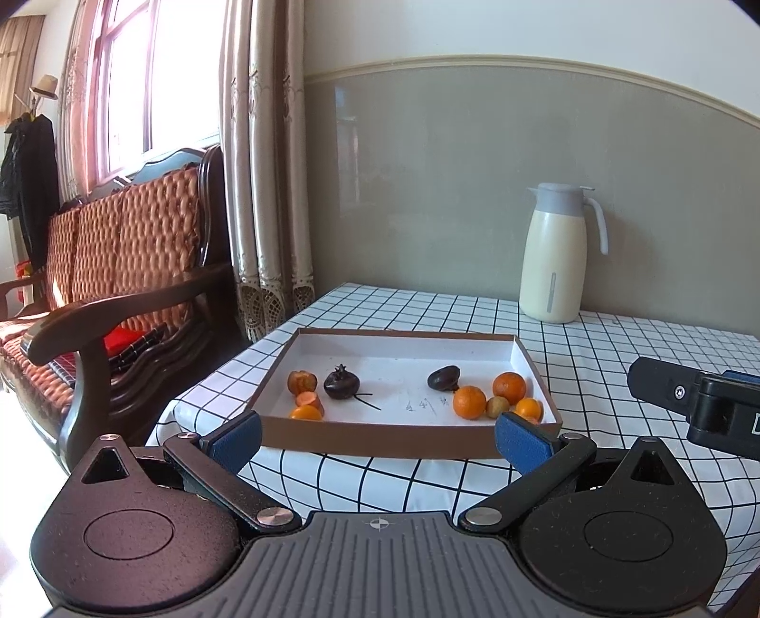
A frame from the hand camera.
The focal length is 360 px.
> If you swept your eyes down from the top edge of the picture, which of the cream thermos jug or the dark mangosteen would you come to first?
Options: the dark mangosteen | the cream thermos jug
the cream thermos jug
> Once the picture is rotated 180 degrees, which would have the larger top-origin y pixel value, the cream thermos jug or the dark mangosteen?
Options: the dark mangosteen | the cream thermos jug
the cream thermos jug
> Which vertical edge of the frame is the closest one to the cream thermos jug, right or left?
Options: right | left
right
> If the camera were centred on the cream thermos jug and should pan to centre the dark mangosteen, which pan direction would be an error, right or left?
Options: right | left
right
